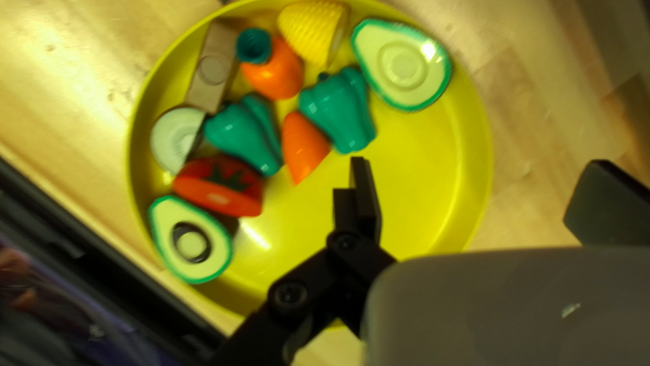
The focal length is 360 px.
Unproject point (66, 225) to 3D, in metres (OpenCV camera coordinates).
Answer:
(-0.191, 0.033, 0.267)

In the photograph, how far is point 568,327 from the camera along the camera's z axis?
62mm

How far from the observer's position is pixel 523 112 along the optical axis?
10.64 inches

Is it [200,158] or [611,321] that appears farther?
[200,158]

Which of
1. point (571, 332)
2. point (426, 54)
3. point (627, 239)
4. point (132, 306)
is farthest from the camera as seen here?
point (132, 306)

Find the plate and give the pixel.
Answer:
[419, 183]

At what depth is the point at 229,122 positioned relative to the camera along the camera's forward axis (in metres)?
0.224

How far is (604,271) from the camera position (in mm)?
72

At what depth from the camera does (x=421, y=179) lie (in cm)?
27.6

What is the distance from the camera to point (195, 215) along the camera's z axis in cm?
25.2

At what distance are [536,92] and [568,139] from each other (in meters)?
0.050

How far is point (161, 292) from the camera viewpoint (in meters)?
0.294

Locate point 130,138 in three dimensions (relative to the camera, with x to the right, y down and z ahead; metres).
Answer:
(-0.120, -0.027, 0.224)

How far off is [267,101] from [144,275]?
173mm

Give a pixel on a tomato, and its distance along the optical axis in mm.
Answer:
(219, 186), 220 mm

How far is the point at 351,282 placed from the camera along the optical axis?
0.097m

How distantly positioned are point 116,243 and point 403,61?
248mm

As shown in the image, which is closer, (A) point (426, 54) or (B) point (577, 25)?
(A) point (426, 54)

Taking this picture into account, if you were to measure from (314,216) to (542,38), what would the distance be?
0.208 meters
